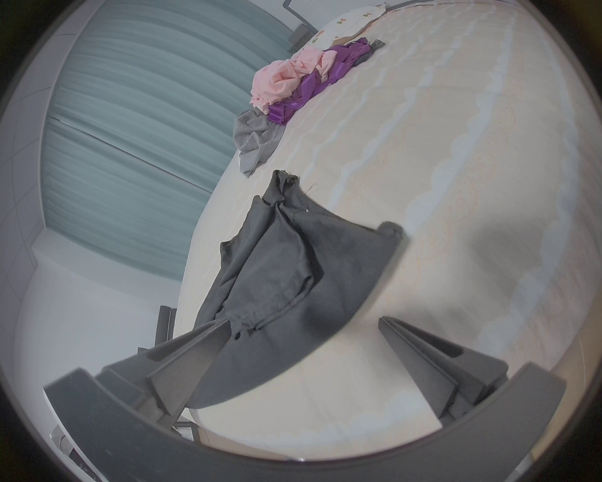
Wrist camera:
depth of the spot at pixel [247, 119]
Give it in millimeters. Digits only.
348
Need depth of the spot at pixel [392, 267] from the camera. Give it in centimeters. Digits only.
8.9
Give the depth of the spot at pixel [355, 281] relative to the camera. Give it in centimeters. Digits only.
10.0
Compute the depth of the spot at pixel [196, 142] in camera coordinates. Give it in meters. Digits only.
1.190
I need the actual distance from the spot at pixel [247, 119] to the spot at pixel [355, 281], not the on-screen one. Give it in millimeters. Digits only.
454
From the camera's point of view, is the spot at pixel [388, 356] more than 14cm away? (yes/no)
No
